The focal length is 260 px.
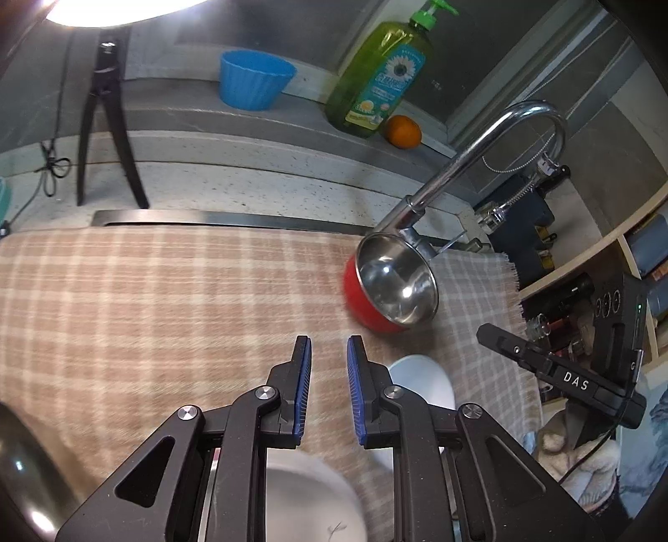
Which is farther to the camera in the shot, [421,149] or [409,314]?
[421,149]

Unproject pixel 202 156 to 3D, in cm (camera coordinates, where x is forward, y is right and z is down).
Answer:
(30.8, -18.3, -17.5)

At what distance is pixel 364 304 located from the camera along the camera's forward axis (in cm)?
23.6

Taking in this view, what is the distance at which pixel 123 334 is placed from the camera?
16.3 cm

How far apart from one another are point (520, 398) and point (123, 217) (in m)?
0.733

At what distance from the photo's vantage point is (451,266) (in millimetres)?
427

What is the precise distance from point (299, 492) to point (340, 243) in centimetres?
28.0

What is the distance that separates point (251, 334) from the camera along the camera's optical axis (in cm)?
22.0

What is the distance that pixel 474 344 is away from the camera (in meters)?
0.365

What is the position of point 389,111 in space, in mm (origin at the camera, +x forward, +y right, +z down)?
(339, 94, -263)

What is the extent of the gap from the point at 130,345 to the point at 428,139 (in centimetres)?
65.9

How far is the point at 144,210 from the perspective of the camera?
0.247 meters

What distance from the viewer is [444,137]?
55.8cm

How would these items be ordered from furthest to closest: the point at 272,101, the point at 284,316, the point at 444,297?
the point at 444,297 > the point at 272,101 > the point at 284,316

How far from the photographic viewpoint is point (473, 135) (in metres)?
0.523

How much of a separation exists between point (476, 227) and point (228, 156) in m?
0.569

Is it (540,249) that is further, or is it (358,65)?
(540,249)
